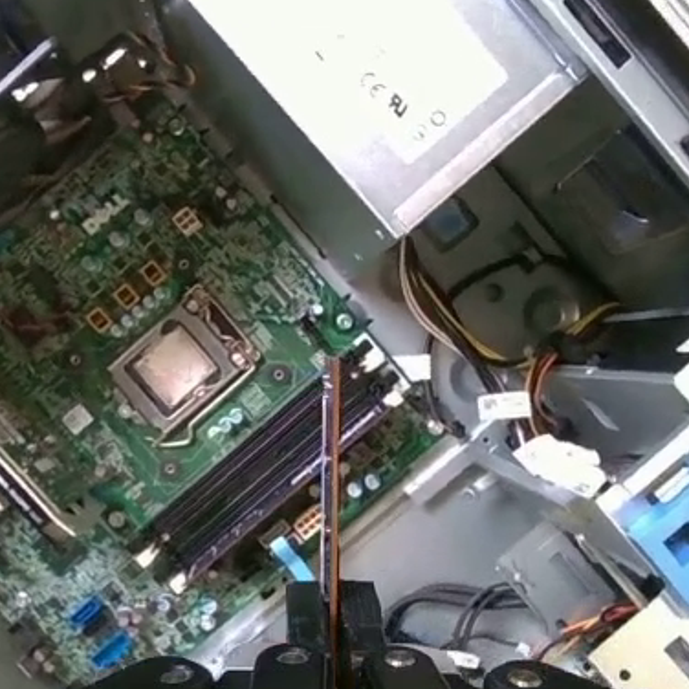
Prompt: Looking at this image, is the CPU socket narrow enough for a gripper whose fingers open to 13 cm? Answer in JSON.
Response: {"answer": true}

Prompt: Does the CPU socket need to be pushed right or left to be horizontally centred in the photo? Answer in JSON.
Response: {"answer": "right"}

